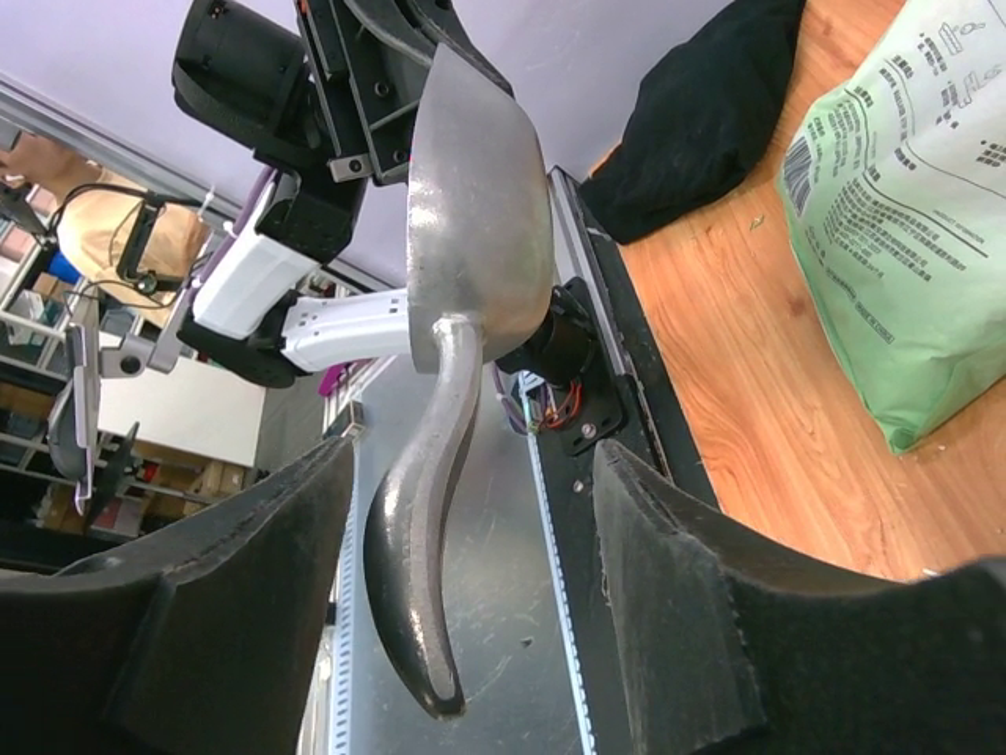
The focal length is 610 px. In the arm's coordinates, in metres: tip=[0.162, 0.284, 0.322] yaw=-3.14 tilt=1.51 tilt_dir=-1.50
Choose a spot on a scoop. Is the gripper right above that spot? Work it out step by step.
Scoop: pixel (480, 216)
Going straight down, the gripper lands at: (471, 453)
Gap right in the picture ≈ 0.016 m
Gap up in the picture ≈ 0.062 m
Picture right, in the arm's axes = (cos(yaw), sin(yaw)) = (cos(-3.14), sin(-3.14)) = (-1.000, -0.002)
Picture up, in the arm's axes = (-sin(yaw), cos(yaw)) = (0.002, -1.000)
Move = gap right · picture right + gap up · picture up = 0.016 · (-1.000, -0.002) + 0.062 · (0.002, -1.000) = (-0.016, -0.062) m
Goal = tip + move = (0.162, 0.284) + (-0.016, -0.062) = (0.146, 0.222) m
Length of the move = √((-0.016)² + (-0.062)²) = 0.064 m
Lined up (within 0.02 m)? 0.064 ≥ 0.02, so no
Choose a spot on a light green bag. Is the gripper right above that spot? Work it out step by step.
Light green bag: pixel (892, 180)
Going straight down, the gripper lands at: (471, 453)
Gap right in the picture ≈ 0.096 m
Gap up in the picture ≈ 0.195 m
Picture right, in the arm's axes = (cos(yaw), sin(yaw)) = (cos(-3.14), sin(-3.14)) = (-1.000, -0.002)
Picture up, in the arm's axes = (-sin(yaw), cos(yaw)) = (0.002, -1.000)
Move = gap right · picture right + gap up · picture up = 0.096 · (-1.000, -0.002) + 0.195 · (0.002, -1.000) = (-0.096, -0.195) m
Goal = tip + move = (0.162, 0.284) + (-0.096, -0.195) = (0.066, 0.089) m
Length of the move = √((-0.096)² + (-0.195)²) = 0.217 m
Lined up (within 0.02 m)? 0.217 ≥ 0.02, so no
